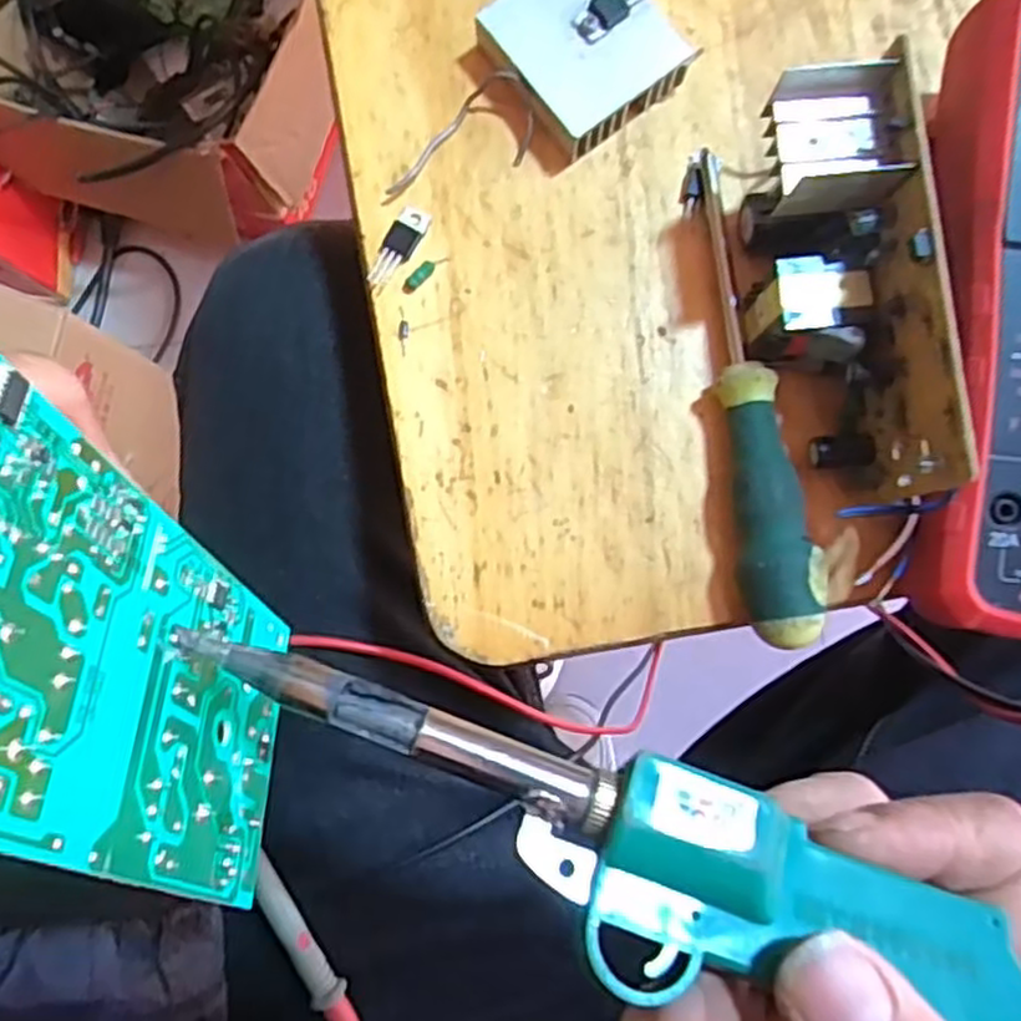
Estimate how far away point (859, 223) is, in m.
0.229
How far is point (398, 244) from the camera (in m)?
0.280
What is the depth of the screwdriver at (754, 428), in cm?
26.5
